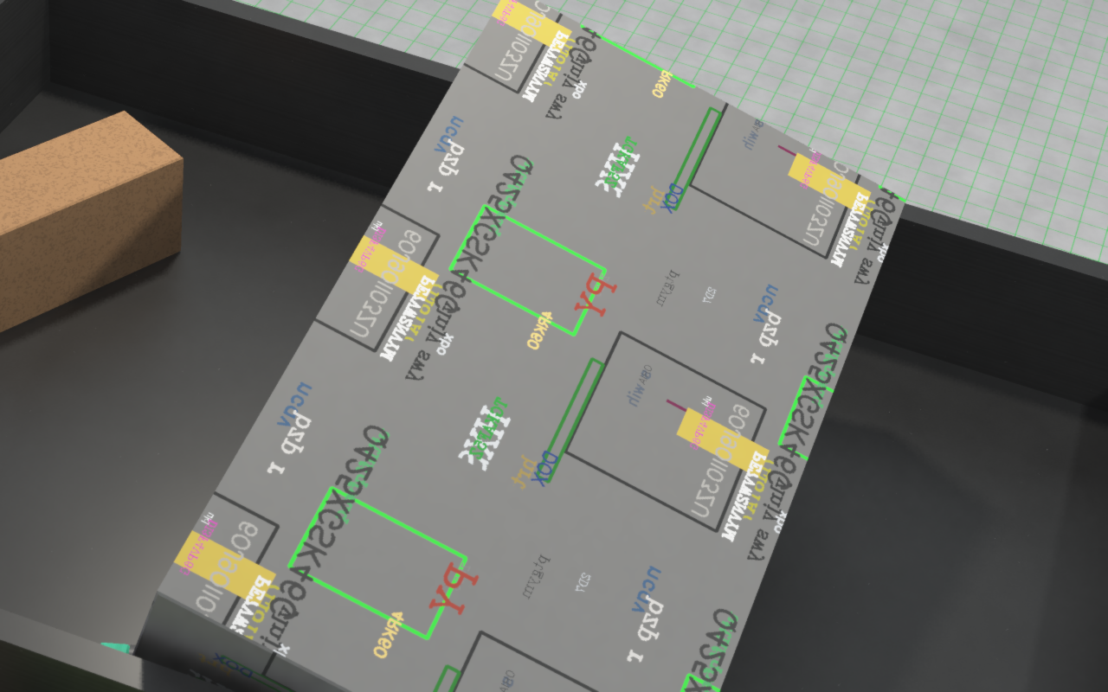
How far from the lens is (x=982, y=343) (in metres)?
1.007

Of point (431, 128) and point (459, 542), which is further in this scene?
point (431, 128)

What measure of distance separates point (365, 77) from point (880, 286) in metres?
0.264

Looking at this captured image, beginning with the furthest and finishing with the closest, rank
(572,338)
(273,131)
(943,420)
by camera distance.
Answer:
(273,131) → (943,420) → (572,338)

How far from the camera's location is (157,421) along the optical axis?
0.919 meters

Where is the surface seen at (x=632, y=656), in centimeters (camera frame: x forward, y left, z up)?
(75.5, -2.8, -10.9)

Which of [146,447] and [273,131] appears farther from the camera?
[273,131]

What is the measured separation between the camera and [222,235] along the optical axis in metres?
1.018

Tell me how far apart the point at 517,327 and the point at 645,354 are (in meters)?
0.051

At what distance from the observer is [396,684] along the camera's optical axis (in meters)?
0.722

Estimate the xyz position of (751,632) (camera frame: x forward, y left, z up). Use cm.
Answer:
(87.4, -8.0, -11.7)

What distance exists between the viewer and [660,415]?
811 millimetres

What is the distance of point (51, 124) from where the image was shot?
106.5 cm

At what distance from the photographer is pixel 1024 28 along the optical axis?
248.9cm

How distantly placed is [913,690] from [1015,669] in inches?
1.87

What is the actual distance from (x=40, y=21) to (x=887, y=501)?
47.4 cm

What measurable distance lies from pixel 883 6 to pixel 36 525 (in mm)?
1783

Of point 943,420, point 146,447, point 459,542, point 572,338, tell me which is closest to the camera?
point 459,542

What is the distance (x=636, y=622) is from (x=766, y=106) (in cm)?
158.4

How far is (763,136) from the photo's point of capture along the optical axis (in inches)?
35.33

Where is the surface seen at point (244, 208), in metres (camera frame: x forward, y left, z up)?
(1.036, 0.149, 0.067)

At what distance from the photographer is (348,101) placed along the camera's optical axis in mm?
1039

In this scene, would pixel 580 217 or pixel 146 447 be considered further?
pixel 146 447
